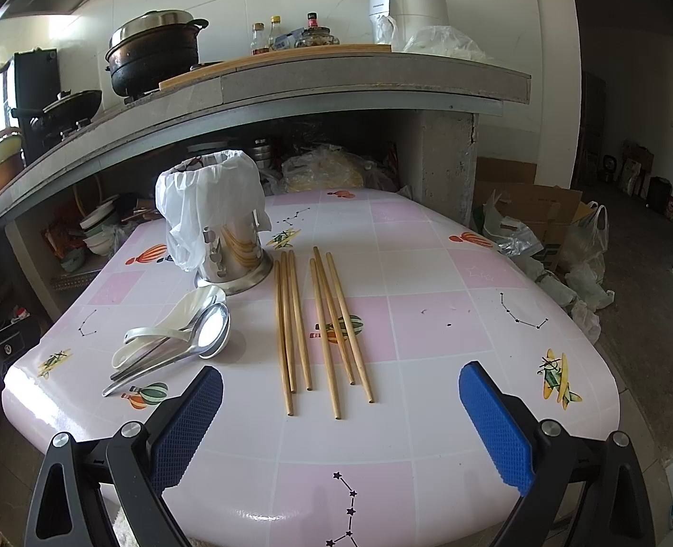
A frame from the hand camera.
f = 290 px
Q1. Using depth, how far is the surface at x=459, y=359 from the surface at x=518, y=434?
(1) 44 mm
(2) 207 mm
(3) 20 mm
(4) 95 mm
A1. (2) 207 mm

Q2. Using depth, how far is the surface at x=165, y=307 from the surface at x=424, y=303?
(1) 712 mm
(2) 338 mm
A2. (2) 338 mm

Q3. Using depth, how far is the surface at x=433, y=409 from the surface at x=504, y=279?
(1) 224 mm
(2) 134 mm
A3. (1) 224 mm

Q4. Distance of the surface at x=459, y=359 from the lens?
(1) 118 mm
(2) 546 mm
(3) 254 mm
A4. (3) 254 mm

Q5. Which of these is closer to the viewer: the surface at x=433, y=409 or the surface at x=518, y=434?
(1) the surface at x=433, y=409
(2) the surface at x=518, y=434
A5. (2) the surface at x=518, y=434

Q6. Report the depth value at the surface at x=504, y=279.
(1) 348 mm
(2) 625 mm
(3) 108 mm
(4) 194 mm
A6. (1) 348 mm

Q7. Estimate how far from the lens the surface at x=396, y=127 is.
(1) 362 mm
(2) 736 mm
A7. (2) 736 mm

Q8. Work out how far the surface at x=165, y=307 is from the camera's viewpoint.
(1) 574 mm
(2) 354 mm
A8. (2) 354 mm

